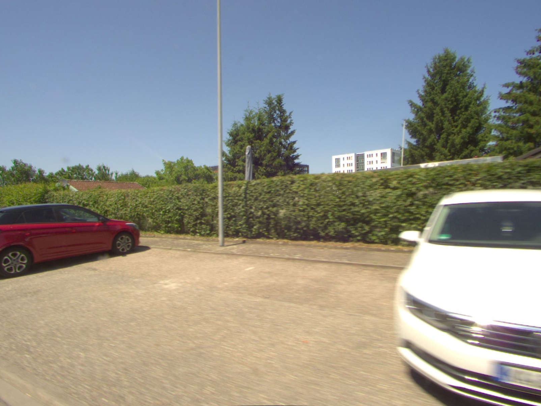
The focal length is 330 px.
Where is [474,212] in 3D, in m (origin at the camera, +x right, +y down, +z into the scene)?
(2.48, 0.11, 4.03)

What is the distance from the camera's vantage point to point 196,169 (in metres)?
46.6

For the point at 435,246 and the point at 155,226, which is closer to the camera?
the point at 435,246

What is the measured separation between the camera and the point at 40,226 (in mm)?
7554

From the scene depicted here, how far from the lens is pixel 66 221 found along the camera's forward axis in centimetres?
810

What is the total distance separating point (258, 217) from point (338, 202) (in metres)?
2.78

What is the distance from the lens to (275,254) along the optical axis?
26.3ft

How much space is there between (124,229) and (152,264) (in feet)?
7.01

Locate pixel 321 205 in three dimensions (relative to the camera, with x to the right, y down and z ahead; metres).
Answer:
(1.44, 0.08, 9.33)

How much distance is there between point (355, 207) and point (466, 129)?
20825 millimetres

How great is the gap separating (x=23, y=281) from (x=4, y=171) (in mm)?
23970

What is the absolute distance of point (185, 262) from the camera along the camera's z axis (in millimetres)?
7792

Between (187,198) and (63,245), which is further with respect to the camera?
(187,198)

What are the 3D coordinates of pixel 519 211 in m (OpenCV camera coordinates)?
(2.54, 0.08, 3.39)

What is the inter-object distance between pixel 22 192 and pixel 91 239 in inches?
538

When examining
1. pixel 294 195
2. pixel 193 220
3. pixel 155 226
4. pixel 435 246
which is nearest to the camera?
pixel 435 246

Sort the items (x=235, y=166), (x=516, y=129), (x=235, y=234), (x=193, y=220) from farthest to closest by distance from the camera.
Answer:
(x=235, y=166) > (x=516, y=129) > (x=193, y=220) > (x=235, y=234)

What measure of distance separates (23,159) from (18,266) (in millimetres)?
21826

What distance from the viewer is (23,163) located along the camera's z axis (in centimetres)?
2448

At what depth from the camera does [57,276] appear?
679cm

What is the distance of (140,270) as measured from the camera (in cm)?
706

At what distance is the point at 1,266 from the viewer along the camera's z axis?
6899 millimetres
